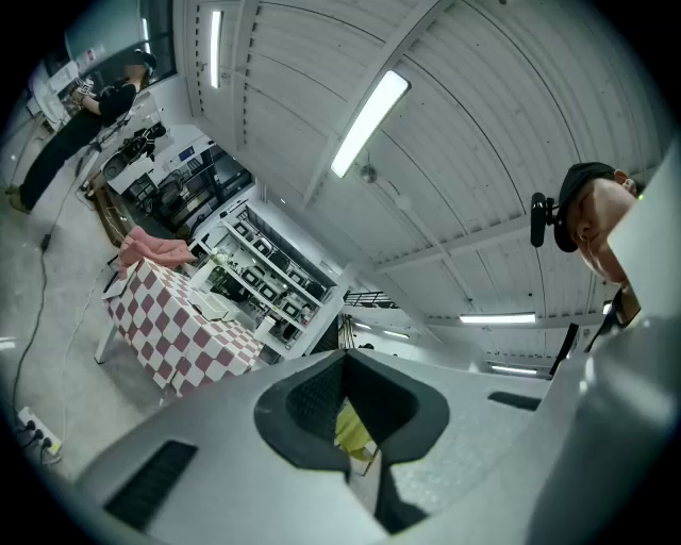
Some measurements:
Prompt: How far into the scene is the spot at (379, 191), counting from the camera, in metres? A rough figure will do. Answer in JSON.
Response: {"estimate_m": 2.0}

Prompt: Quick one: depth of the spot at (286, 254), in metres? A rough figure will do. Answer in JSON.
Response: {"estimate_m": 2.9}

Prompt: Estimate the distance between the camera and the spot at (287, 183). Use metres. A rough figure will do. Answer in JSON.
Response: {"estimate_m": 3.0}

